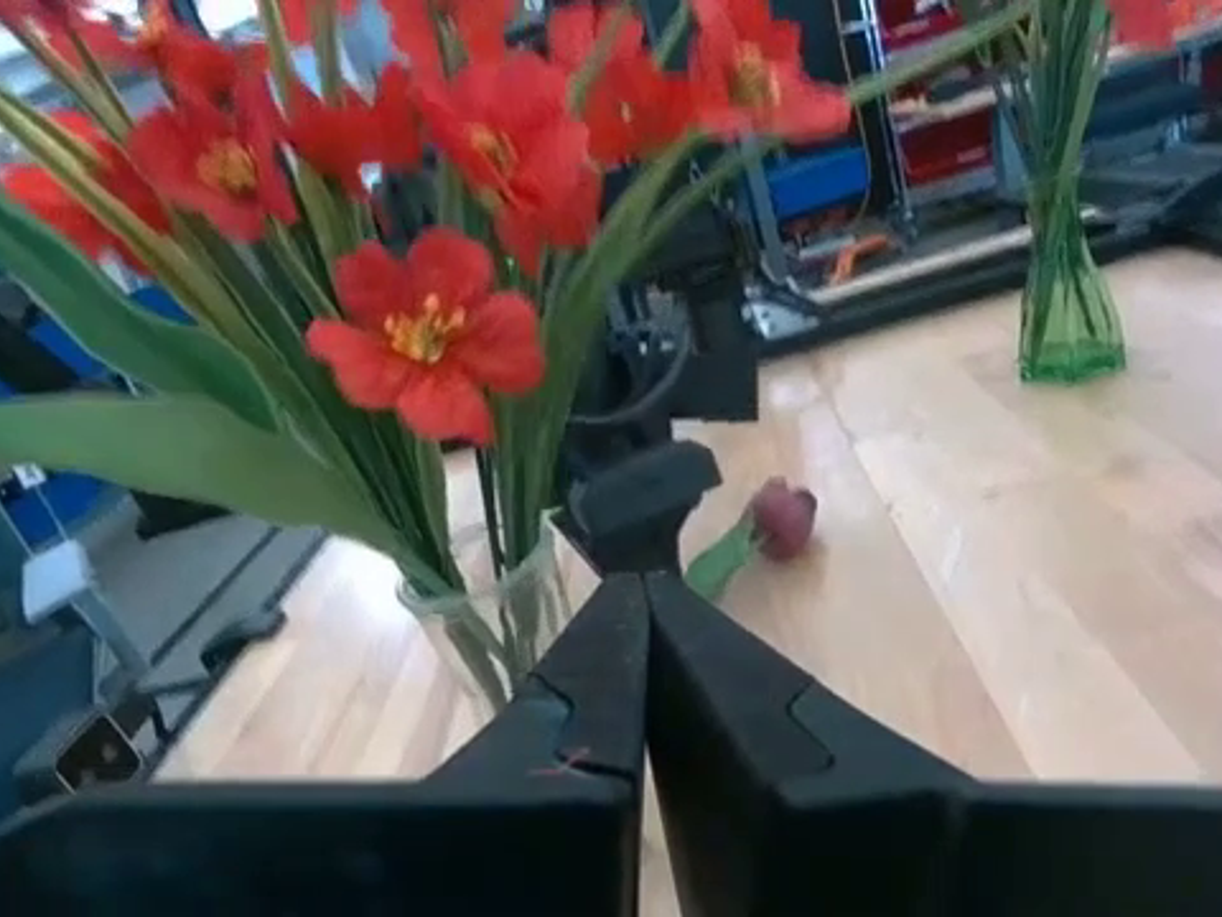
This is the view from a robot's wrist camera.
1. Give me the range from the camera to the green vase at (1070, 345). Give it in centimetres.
50.6 centimetres
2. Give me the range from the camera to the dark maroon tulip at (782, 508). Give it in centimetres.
43.4 centimetres
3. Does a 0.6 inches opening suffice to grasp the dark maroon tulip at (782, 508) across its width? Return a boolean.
False
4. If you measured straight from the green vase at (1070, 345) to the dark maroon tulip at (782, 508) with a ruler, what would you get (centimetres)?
23.2 centimetres
